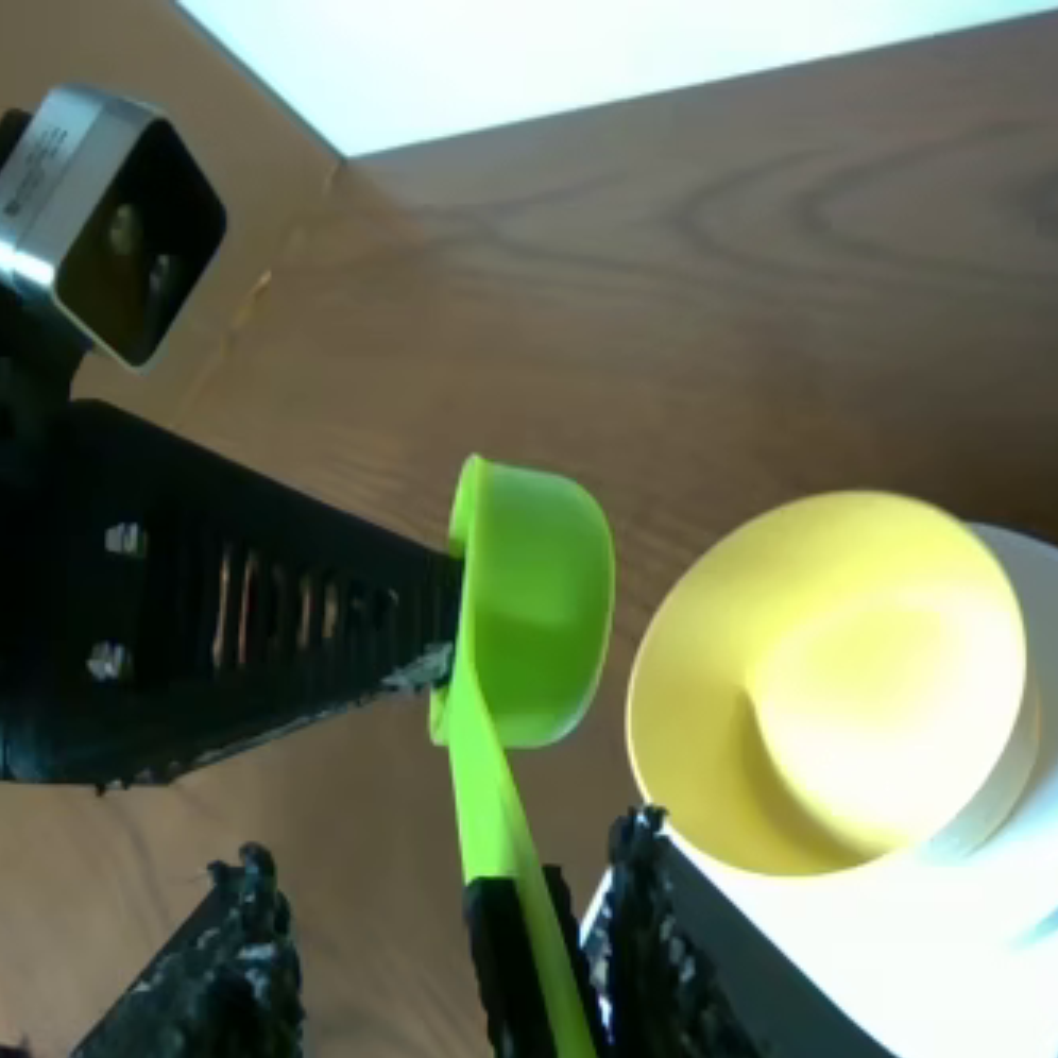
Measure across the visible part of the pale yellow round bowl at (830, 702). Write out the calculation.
Physical span ≈ 11.7 cm
Opposite edges: (628, 716), (1024, 652)
Span in the image = √((1024 − 628)² + (716 − 652)²) = 401 px
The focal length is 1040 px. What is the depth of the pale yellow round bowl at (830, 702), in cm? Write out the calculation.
Distance = focal length × physical span / span in the image = 1040 × 11.7 / 401 = 30.3 cm
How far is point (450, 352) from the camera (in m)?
0.698
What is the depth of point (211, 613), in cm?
17.9
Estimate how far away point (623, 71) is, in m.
0.669
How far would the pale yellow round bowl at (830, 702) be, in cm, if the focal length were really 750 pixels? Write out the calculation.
Distance = focal length × physical span / span in the image = 750 × 11.7 / 401 = 21.9 cm
